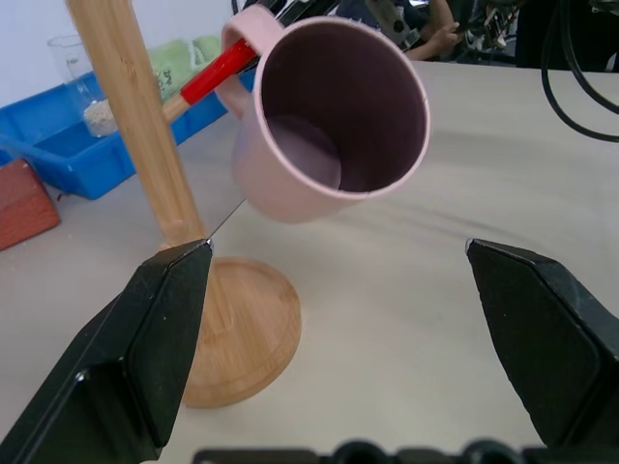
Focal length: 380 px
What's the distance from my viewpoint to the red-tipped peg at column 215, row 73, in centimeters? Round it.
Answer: 18 cm or so.
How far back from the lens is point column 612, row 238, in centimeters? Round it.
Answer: I'd estimate 33 cm.
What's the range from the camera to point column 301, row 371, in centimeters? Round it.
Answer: Maybe 26 cm.
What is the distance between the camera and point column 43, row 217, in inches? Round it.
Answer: Point column 43, row 217 sits about 16 in away.
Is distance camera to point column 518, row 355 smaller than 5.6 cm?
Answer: no
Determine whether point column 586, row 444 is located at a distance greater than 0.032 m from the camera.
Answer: yes
